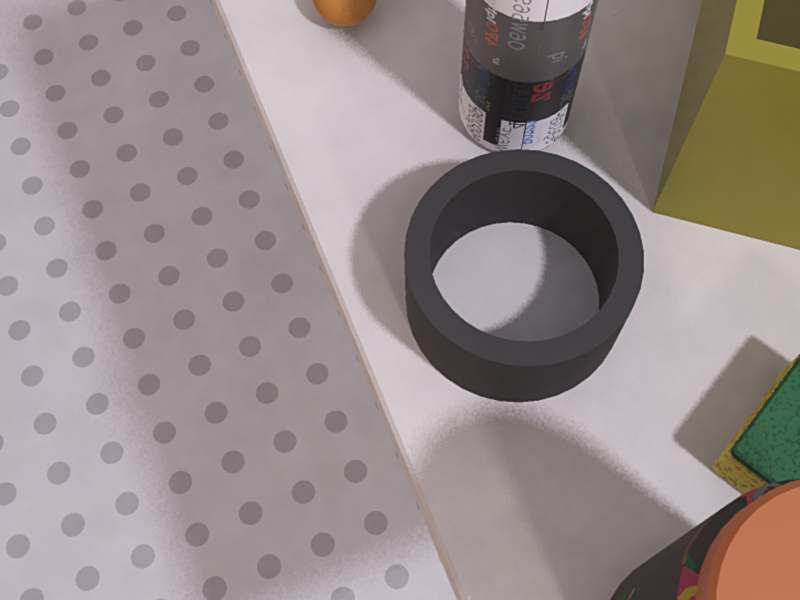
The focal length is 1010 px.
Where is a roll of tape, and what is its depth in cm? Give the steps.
Pixel: (546, 206)
Edge pixels: (460, 386), (572, 161)
Size in the image = sqrt((572 - 460)^2 + (386 - 161)^2) = 251 px
Actual size ≈ 10.5 cm
Distance from the camera = focal length * actual size / size in the image = 1010 * 10.5 / 251 = 42.3 cm
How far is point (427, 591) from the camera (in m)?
1.017
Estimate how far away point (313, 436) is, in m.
1.081
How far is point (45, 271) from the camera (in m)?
1.161
